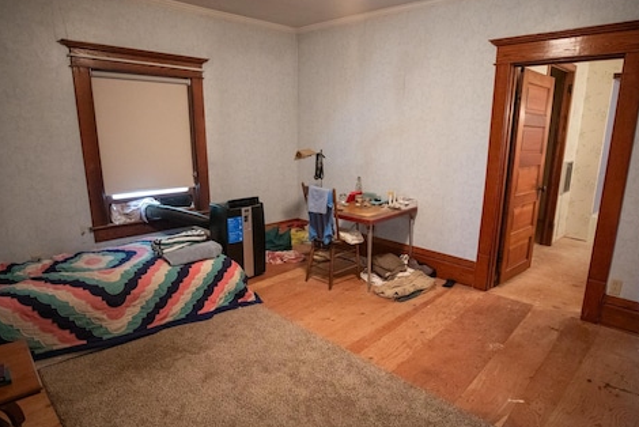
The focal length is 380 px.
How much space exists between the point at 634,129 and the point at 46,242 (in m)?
4.73

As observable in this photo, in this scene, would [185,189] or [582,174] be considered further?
[582,174]

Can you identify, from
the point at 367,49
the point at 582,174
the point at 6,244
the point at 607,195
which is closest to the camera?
the point at 607,195

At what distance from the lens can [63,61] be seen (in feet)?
11.0

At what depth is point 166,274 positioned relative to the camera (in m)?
3.01

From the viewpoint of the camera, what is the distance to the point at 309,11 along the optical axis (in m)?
4.04

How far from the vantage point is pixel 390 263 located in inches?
150

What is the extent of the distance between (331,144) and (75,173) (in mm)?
2659

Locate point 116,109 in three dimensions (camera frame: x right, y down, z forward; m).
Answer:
(-1.87, -0.95, 3.66)

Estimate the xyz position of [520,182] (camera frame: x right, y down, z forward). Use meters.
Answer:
(1.89, -0.28, 3.55)

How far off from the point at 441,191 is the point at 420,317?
131 centimetres

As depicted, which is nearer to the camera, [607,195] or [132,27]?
[607,195]

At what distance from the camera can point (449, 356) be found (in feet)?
8.25

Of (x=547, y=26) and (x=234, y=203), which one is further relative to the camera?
(x=234, y=203)

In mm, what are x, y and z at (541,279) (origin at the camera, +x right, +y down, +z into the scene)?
(2265, 674, 3797)

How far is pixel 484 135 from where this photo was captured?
3363 millimetres

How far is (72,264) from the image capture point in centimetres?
308

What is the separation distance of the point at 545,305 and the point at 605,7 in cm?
230

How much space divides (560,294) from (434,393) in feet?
6.70

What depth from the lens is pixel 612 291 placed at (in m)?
2.82

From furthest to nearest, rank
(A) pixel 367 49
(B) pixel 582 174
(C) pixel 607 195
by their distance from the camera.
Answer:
(B) pixel 582 174 > (A) pixel 367 49 > (C) pixel 607 195

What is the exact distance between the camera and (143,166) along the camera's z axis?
3865mm

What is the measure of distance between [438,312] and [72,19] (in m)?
3.91
